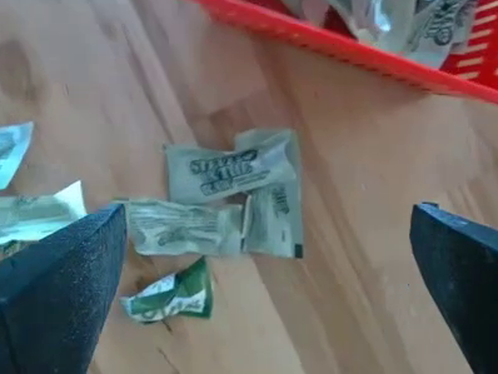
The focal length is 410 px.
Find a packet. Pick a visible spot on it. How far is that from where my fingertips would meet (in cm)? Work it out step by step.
Where the fingertips would meet: at (275, 219), depth: about 10.9 cm
Packet: at (177, 294), depth: about 19.3 cm
Forward = object depth - fingertip depth = 19.3 - 10.9 = 8.4 cm
Right of the fingertips: about -3.9 cm
Down from the fingertips: about 5.0 cm
Straight-line distance = sqrt(forward^2 + right^2 + down^2) = sqrt(8.4^2 + (-3.9)^2 + 5.0^2) = 10.5 cm
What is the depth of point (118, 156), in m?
0.198
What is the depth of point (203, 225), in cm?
19.9
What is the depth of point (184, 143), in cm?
20.0
